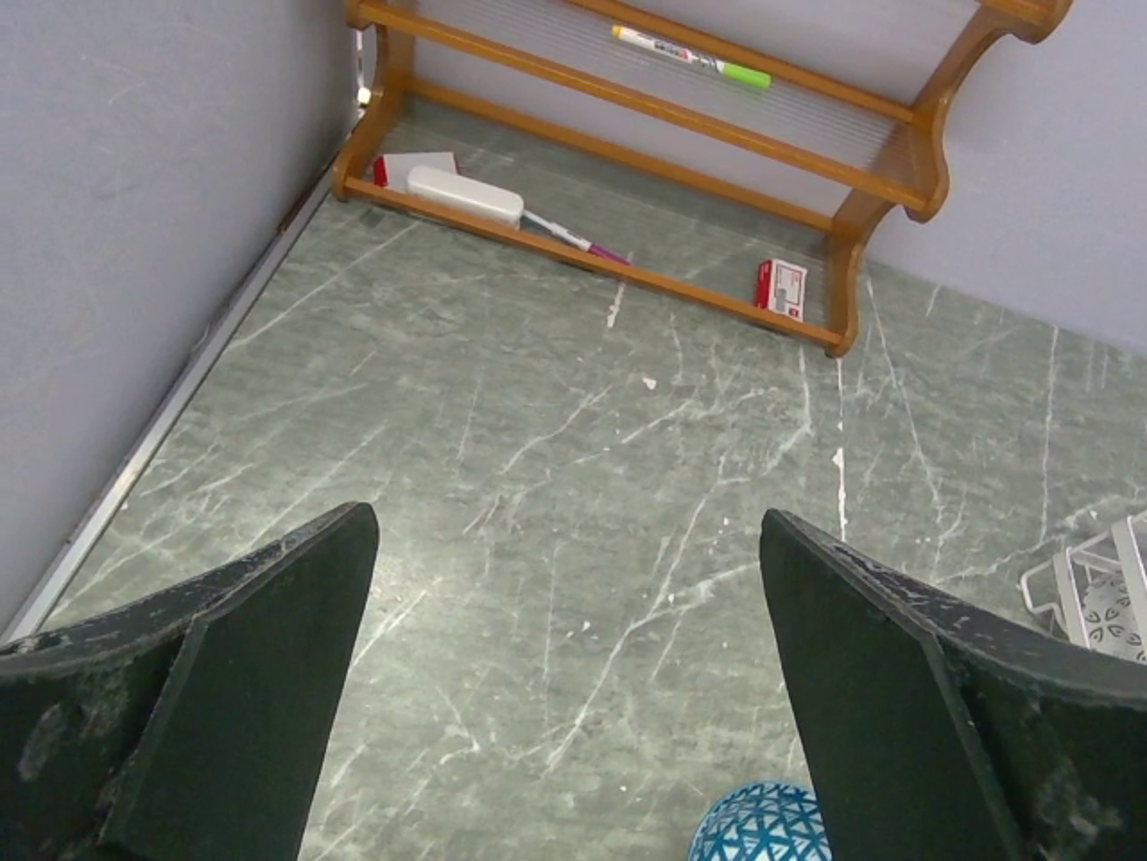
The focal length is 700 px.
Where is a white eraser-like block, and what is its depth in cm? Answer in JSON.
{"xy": [452, 189], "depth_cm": 61.6}
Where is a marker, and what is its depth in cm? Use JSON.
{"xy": [631, 36], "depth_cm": 59.6}
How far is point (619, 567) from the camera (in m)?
0.50
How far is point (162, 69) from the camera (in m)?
0.40
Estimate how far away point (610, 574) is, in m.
0.50
